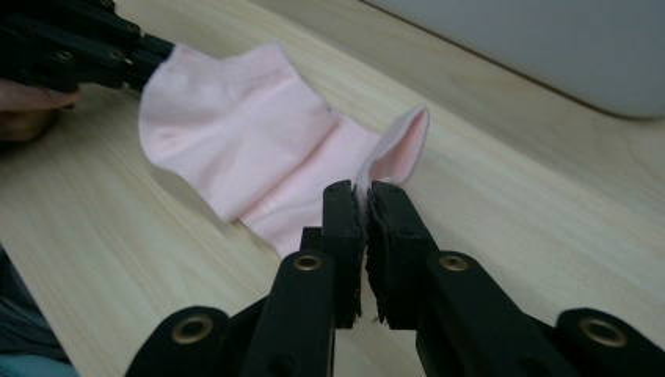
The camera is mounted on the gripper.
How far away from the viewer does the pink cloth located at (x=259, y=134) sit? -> ~182 mm
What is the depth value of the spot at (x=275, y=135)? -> ~181 mm
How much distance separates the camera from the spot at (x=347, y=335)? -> ~148 mm
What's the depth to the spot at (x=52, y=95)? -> ~184 mm
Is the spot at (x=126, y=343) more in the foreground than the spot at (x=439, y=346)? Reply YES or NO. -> NO
